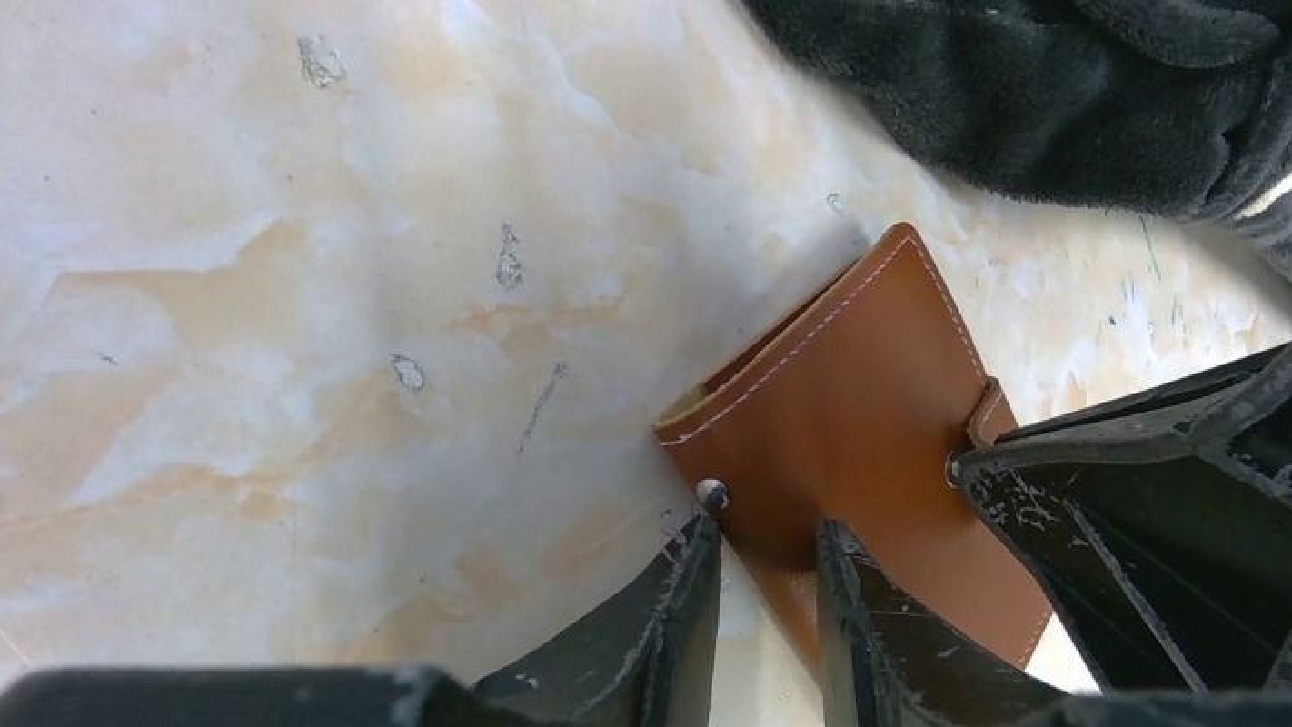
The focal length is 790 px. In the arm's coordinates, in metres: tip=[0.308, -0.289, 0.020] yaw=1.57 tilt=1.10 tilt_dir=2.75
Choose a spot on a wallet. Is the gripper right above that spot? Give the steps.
Wallet: pixel (820, 428)
Going straight down, the gripper lands at: (761, 537)
Gap right in the image ≈ 0.009 m
Gap up in the image ≈ 0.021 m
Image right, in the arm's axes = (cos(yaw), sin(yaw)) = (cos(1.57), sin(1.57)) = (0.001, 1.000)
Image up, in the arm's axes = (-sin(yaw), cos(yaw)) = (-1.000, 0.001)
Move = gap right × image right + gap up × image up = 0.009 × (0.001, 1.000) + 0.021 × (-1.000, 0.001) = (-0.021, 0.009) m
Target = tip + move = (0.308, -0.289) + (-0.021, 0.009) = (0.287, -0.280) m
Distance to move = √((-0.021)² + 0.009²) = 0.023 m
Lined up (within 0.02 m)? 0.023 ≥ 0.02, so no
